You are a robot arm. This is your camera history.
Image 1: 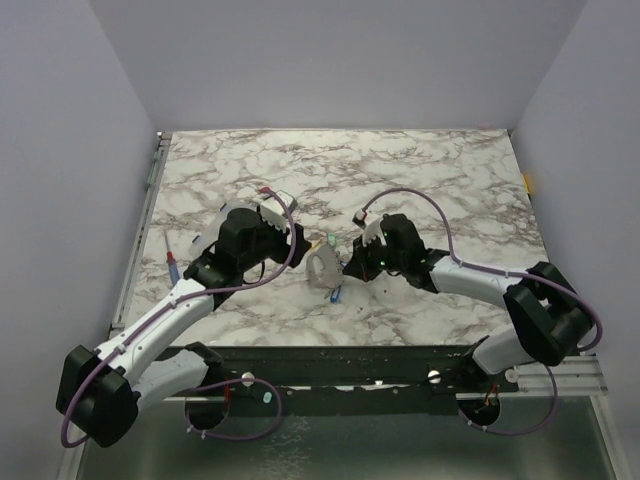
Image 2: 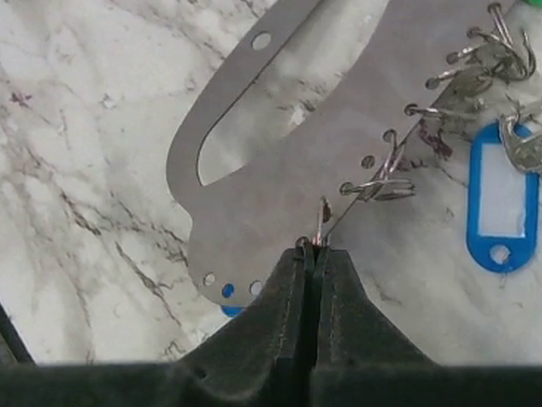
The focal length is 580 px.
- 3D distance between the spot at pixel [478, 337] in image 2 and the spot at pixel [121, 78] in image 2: 7.3 inches
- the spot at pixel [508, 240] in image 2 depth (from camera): 6.9 inches
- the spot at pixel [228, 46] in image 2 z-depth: 9.2 inches
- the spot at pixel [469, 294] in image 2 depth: 7.3 inches
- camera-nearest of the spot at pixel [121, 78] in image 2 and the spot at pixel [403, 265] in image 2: the spot at pixel [403, 265] in image 2
